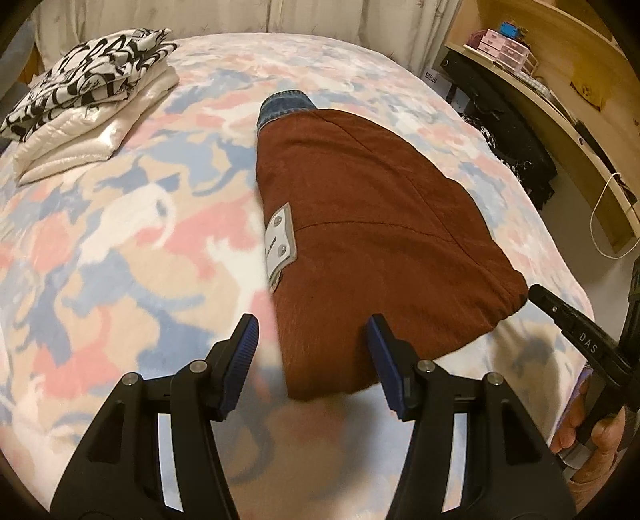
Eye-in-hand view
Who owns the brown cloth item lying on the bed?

I can't tell from the photo who owns it.

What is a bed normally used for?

It is normally used for sleeping or resting.

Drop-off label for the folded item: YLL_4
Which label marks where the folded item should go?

YLL_4

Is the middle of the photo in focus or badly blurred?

It is in focus.

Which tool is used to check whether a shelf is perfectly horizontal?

A spirit level

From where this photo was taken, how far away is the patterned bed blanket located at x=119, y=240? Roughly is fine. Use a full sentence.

In this image, the depth of the patterned bed blanket located at x=119, y=240 is roughly 196 millimetres.

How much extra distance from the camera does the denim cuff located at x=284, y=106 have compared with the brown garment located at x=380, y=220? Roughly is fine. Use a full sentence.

Taking the brown garment located at x=380, y=220 as the reference, the denim cuff located at x=284, y=106 is farther away by 81 millimetres.

